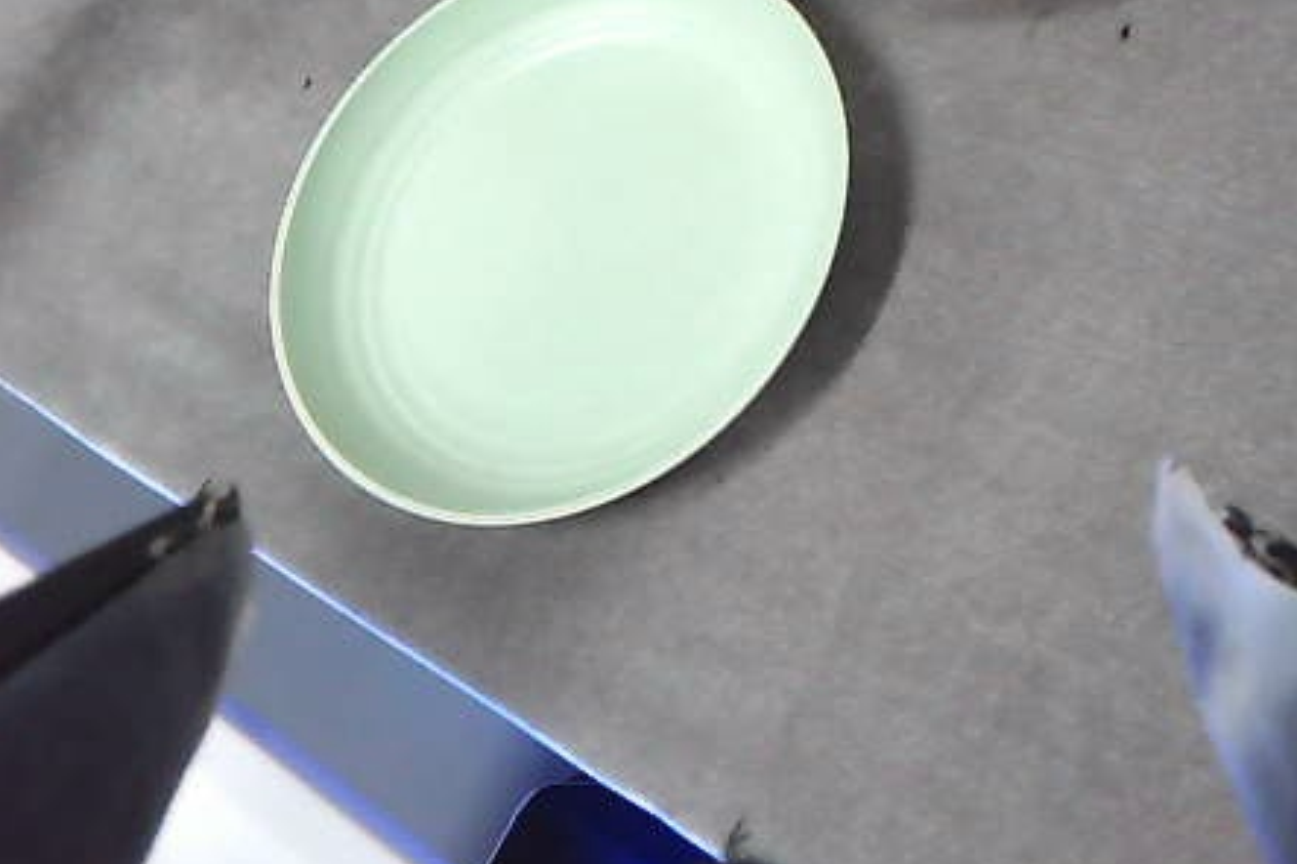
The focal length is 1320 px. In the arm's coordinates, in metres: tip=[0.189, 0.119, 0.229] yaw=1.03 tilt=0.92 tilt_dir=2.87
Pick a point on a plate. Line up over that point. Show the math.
Plate: at (563, 229)
Spot straight below the gripper: (1011, 797)
Error right in the image ≈ -0.126 m
Error up in the image ≈ 0.174 m
Image right, in the arm's axes = (cos(yaw), sin(yaw)) = (cos(1.03), sin(1.03)) = (0.515, 0.857)
Image up, in the arm's axes = (-sin(yaw), cos(yaw)) = (-0.857, 0.515)
Move = error right × image right + error up × image up = -0.126 × (0.515, 0.857) + 0.174 × (-0.857, 0.515) = (-0.214, -0.018) m
Target = tip + move = (0.189, 0.119) + (-0.214, -0.018) = (-0.025, 0.101) m
Distance to move = √((-0.214)² + (-0.018)²) = 0.215 m
Lined up before moving (within 0.02 m)? 0.215 ≥ 0.02, so no
